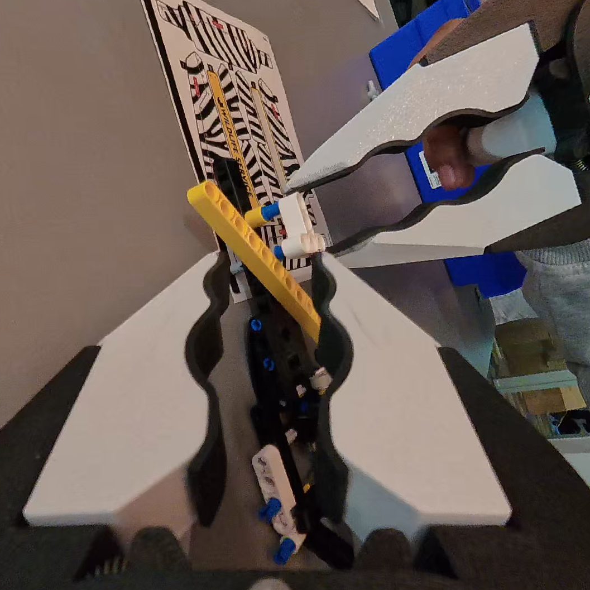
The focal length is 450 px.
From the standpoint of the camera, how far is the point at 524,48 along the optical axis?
0.16 meters

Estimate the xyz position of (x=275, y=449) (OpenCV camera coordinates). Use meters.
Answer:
(-0.007, 0.058, 0.168)

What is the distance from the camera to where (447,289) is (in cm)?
48.7

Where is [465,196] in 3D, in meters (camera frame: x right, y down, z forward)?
(0.066, -0.038, 0.178)

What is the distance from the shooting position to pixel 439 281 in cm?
47.1

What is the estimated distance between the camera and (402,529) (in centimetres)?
6.5

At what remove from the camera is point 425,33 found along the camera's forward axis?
16.90 inches

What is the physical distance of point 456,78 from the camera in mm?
162

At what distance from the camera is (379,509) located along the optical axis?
2.69 inches

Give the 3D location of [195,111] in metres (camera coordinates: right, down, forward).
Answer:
(-0.043, -0.079, 0.194)

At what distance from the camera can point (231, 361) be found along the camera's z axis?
0.17 metres

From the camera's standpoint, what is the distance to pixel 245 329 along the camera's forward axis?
18.5 cm
